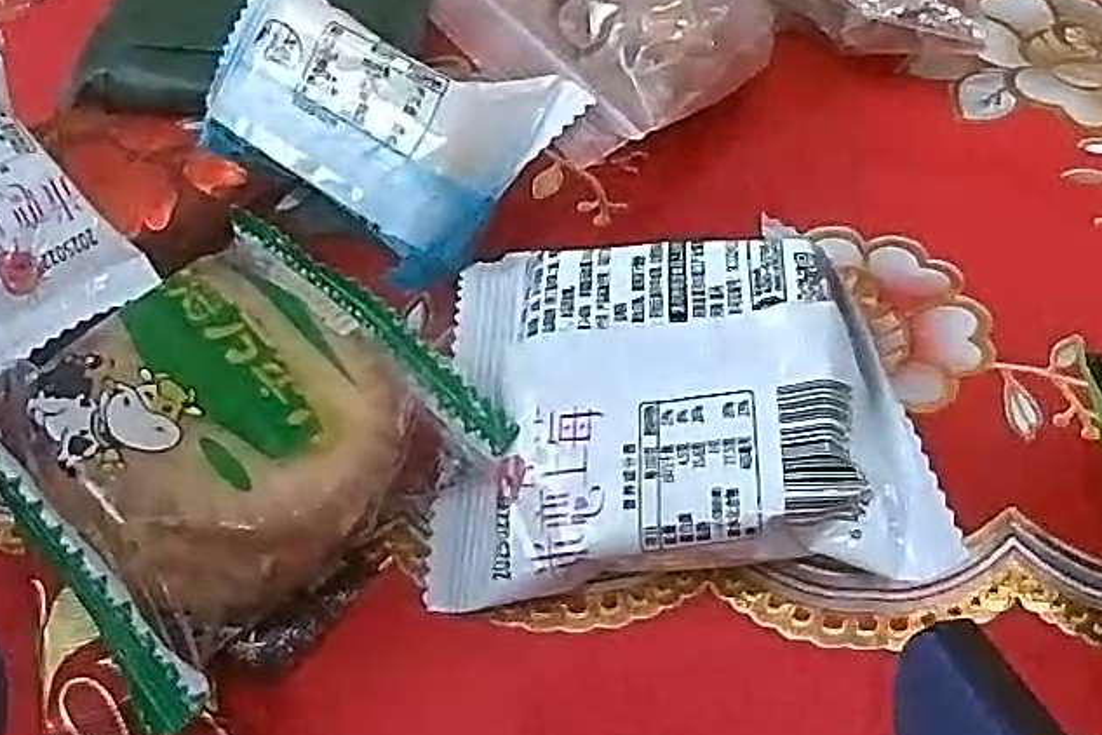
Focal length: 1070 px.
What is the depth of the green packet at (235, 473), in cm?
16.1
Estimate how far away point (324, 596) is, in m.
0.166
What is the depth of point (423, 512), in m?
0.170
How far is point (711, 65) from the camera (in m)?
0.191
